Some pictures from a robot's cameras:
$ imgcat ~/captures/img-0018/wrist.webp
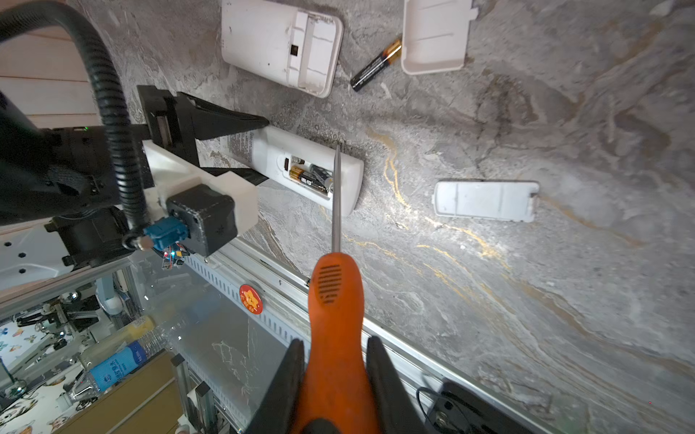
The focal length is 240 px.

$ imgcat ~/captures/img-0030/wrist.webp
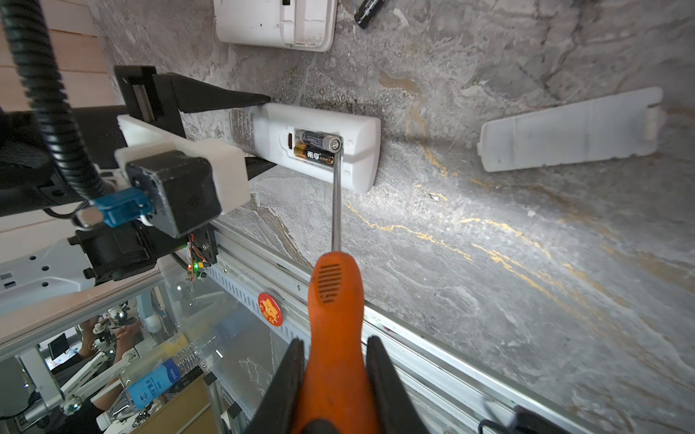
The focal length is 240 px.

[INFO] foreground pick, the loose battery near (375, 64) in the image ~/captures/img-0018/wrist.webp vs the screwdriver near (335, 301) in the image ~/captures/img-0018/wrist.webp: the screwdriver
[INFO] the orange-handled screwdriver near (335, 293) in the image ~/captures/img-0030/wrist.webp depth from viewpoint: 8.8 centimeters
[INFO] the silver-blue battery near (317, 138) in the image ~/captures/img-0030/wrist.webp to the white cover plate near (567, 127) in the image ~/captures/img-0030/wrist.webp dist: 13.6 centimeters
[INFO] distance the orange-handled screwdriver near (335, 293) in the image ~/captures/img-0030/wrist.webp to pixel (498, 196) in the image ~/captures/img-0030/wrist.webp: 11.2 centimeters
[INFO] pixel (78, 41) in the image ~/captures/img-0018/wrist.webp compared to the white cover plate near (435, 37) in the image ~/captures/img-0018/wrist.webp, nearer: pixel (78, 41) in the image ~/captures/img-0018/wrist.webp
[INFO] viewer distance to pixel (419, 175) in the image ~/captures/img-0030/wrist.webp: 16.2 centimeters
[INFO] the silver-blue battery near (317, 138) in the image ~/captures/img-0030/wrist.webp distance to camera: 17.8 centimeters
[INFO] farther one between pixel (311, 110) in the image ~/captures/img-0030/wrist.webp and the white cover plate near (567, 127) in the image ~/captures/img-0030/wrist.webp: pixel (311, 110) in the image ~/captures/img-0030/wrist.webp
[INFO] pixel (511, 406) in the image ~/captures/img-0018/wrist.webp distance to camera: 20.8 centimeters
